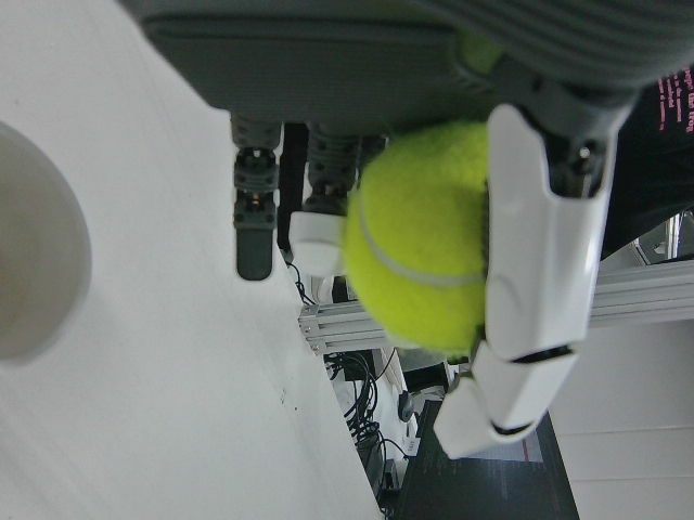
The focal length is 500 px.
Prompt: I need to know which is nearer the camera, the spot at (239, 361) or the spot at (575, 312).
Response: The spot at (575, 312).

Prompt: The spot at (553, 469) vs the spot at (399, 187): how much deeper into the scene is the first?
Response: 90.9 centimeters.

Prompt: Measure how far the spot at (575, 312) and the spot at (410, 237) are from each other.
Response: 3.5 centimeters.

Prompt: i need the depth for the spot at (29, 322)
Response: 21.0 centimeters.

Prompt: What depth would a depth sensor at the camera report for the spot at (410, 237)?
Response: 10.6 centimeters.

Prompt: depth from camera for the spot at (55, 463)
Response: 29.1 centimeters.

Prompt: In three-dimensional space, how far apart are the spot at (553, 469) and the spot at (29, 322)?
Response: 105.4 centimeters.

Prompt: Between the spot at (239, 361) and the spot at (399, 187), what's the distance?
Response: 43.3 centimeters.

